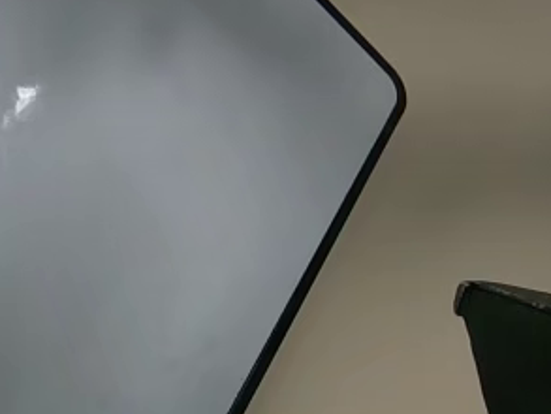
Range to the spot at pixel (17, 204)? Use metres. That's 0.189 m.
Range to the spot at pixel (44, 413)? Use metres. That's 0.175 m.
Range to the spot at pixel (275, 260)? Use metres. That's 0.235 m.
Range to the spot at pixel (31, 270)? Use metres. That's 0.185 m.
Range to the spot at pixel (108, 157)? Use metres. That's 0.211 m.
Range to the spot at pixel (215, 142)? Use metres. That's 0.237 m.
